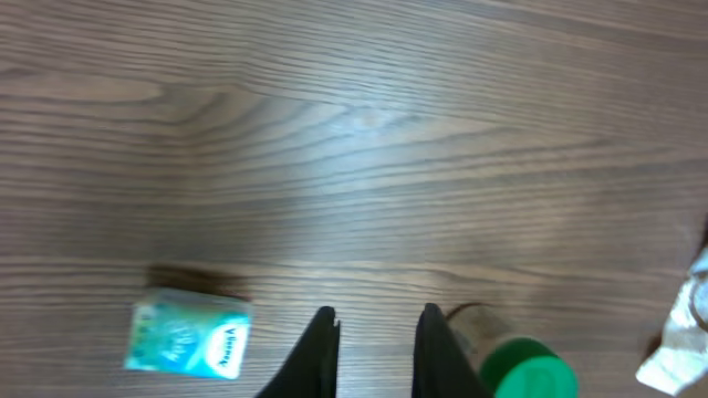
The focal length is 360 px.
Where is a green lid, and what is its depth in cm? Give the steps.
Pixel: (524, 372)
Endpoints: (481, 367), (570, 367)
Apparent size = 570 - 481 = 89 px
True size: about 5.7 cm
Distance from the camera = focal length * true size / apparent size = 360 * 5.7 / 89 = 23.1 cm
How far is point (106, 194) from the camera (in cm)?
24.3
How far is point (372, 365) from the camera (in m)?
0.30
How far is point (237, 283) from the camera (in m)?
0.27
